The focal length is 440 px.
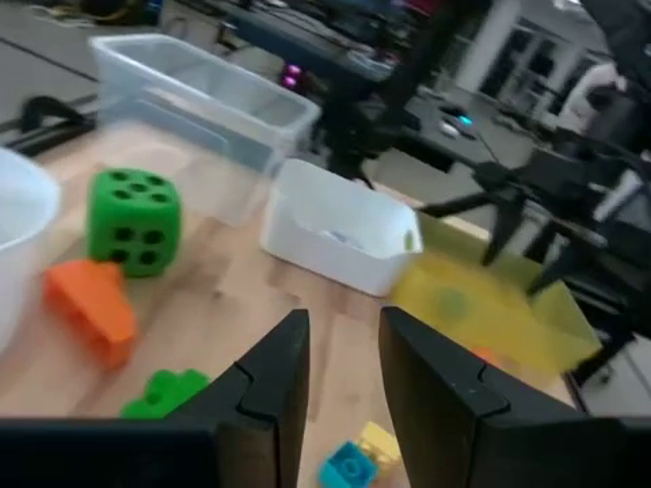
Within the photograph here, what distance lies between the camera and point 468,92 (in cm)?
520.7

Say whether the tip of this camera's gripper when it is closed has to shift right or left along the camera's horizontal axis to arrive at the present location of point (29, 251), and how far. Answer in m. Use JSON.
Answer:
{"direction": "left", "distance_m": 0.194}

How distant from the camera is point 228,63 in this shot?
24.18 inches

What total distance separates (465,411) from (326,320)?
1.408 feet

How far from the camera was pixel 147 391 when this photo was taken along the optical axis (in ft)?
1.01

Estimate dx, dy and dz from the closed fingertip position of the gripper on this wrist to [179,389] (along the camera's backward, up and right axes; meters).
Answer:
(-0.198, -0.084, -0.110)

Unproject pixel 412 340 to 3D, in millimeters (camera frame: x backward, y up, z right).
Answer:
(-85, -19, 17)

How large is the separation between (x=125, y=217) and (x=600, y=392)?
8.337 feet

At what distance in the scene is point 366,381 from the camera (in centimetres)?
43.4

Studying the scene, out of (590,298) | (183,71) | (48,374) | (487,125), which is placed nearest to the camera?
(48,374)

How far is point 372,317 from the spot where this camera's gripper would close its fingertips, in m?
0.42

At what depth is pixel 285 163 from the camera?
586 millimetres

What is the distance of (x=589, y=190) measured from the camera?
0.41 metres

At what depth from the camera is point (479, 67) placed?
506.1cm

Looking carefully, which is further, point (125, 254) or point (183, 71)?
point (183, 71)

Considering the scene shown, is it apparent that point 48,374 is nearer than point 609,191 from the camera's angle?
Yes

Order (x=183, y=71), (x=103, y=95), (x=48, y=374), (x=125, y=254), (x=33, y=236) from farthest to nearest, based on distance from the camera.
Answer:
1. (x=183, y=71)
2. (x=103, y=95)
3. (x=125, y=254)
4. (x=48, y=374)
5. (x=33, y=236)

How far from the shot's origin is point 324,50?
1135 millimetres

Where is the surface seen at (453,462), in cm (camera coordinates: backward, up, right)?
(-6.6, -3.3, 1.9)

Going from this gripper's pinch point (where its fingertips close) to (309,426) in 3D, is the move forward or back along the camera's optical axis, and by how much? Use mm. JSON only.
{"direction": "forward", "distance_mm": 255}

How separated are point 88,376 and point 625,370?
2.96 meters

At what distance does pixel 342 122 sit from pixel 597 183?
0.38m

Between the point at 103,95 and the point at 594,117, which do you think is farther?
the point at 103,95

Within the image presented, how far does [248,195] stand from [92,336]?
0.26 m

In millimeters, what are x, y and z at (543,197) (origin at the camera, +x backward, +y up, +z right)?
(-438, 46, 213)

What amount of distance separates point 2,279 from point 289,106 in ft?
1.45

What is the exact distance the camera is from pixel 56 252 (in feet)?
1.33
